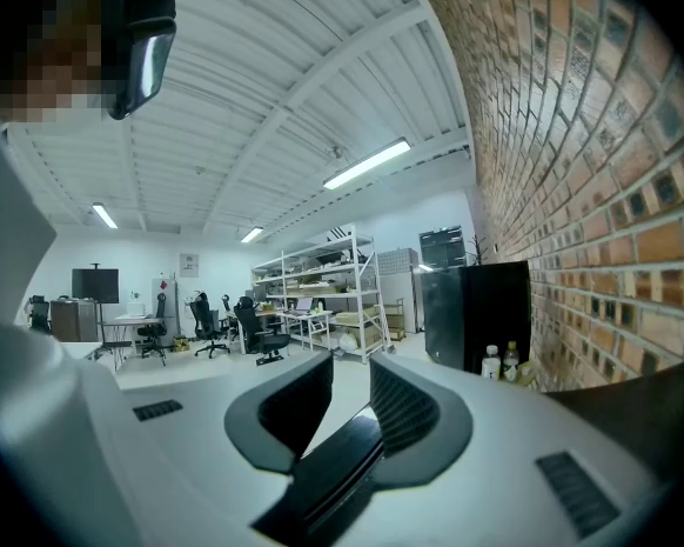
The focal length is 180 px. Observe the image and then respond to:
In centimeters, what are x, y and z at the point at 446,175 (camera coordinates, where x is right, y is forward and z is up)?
(152.5, 215.0, 142.4)

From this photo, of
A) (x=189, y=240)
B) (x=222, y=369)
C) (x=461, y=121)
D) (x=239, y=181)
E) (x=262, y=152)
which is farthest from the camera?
(x=189, y=240)

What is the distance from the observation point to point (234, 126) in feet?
4.610

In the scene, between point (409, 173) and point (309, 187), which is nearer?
point (409, 173)

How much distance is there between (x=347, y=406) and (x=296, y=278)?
2614 millimetres

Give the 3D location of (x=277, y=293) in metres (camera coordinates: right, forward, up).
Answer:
(-1.498, 4.018, -0.474)

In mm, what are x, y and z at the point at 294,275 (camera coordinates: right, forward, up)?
(-930, 3401, -49)

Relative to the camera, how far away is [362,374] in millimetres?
2112

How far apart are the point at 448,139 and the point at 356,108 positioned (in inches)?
48.76

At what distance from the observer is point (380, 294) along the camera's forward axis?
110.75 inches

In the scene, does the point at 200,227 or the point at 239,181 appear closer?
the point at 239,181

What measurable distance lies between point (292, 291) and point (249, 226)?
7.256ft

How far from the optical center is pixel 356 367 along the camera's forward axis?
2341 millimetres

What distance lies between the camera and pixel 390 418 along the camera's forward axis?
0.077m

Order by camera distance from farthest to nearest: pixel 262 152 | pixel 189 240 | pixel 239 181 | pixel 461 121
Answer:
1. pixel 189 240
2. pixel 239 181
3. pixel 262 152
4. pixel 461 121

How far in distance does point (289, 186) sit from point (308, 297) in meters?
2.022

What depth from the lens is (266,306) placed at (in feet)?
11.829

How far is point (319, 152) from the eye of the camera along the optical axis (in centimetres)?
209.2

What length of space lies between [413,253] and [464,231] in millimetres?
1174

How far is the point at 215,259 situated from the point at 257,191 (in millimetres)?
2308

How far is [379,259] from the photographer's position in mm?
3917

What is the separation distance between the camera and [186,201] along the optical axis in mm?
2649

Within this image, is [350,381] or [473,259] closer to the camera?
[350,381]
